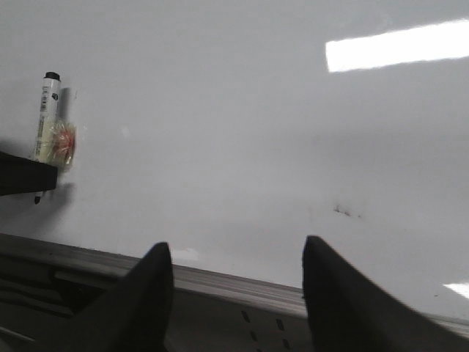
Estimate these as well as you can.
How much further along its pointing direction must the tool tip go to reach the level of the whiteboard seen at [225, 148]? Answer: 19 centimeters
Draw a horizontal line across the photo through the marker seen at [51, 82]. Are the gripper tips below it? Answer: yes
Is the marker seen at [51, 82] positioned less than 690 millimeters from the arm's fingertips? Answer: yes
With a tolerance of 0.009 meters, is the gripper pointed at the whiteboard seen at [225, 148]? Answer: no
